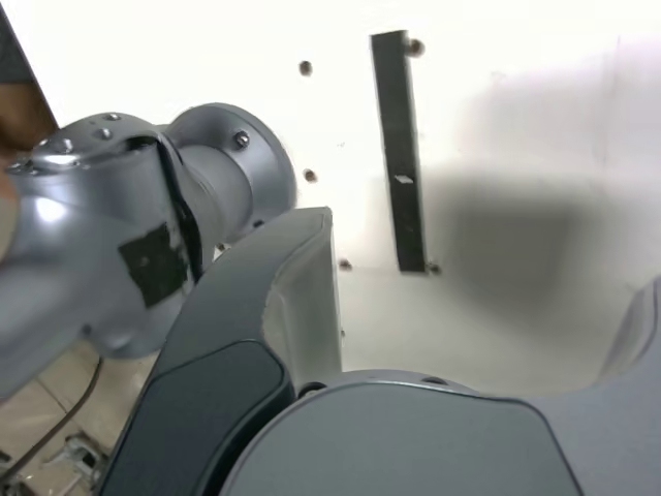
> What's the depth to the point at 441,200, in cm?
24.3
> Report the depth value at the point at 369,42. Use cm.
21.4
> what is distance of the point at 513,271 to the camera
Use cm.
24.9
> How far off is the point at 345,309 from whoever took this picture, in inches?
12.5
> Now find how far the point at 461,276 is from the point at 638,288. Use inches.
3.8
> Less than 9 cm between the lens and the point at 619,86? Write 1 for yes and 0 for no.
0
